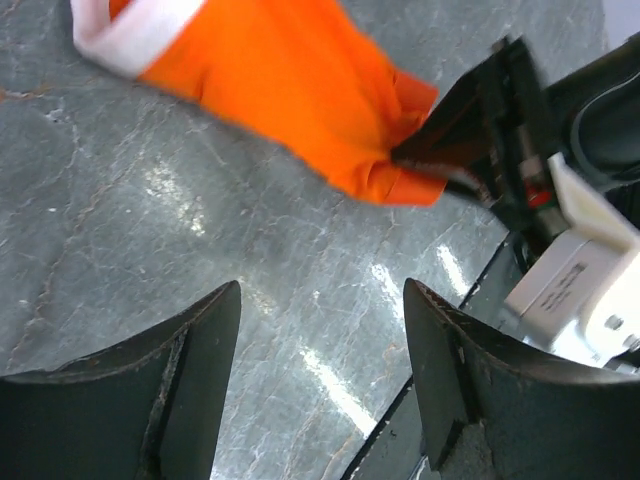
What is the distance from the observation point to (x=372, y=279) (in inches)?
11.15

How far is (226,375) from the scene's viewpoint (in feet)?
0.425

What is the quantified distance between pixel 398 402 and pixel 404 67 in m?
0.259

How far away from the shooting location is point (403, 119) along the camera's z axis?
266 millimetres

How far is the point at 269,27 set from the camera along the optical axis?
0.662ft

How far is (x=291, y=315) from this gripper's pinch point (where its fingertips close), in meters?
0.099

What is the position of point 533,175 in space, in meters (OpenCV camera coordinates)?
(0.083, -0.026, 0.155)

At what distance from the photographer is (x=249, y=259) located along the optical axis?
22.1 centimetres

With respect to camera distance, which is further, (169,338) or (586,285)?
(586,285)

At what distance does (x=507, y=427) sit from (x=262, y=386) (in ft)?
0.622

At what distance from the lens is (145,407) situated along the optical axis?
7.1cm

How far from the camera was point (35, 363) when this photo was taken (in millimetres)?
163

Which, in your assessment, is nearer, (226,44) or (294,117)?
(226,44)

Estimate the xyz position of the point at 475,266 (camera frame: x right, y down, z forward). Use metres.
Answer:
(0.140, 0.023, 0.366)

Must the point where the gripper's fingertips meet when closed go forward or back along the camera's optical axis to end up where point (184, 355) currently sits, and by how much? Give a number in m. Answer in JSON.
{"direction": "back", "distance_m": 0.059}

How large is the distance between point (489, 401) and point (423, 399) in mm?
51

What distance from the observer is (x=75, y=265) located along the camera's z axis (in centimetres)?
16.9

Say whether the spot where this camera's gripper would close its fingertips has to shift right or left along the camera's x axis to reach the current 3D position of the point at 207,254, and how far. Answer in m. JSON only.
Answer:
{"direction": "left", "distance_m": 0.060}

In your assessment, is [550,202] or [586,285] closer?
[586,285]

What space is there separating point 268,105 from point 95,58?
0.081 meters

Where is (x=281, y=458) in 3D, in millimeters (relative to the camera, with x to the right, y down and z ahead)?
(-28, 137, 246)

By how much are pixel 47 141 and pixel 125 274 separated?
0.064m

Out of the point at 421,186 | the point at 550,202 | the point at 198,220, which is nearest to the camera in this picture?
the point at 550,202

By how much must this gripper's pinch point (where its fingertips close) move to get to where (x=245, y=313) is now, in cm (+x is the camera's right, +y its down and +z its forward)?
(-4.4, 2.2, 7.3)

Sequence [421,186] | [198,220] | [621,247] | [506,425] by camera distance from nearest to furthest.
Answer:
1. [506,425]
2. [621,247]
3. [198,220]
4. [421,186]

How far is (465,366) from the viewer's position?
8.5 cm
